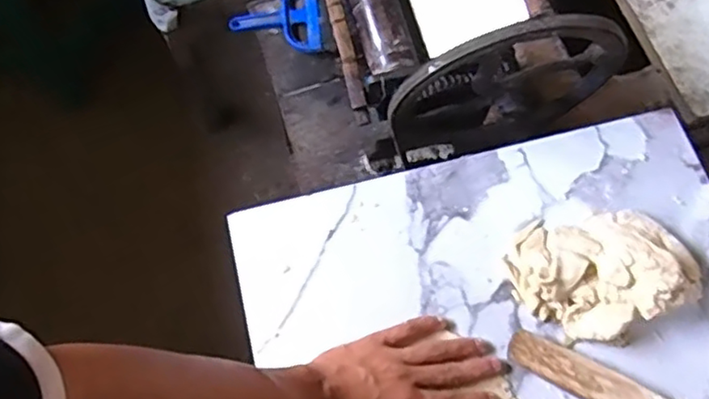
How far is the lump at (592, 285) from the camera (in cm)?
60.4
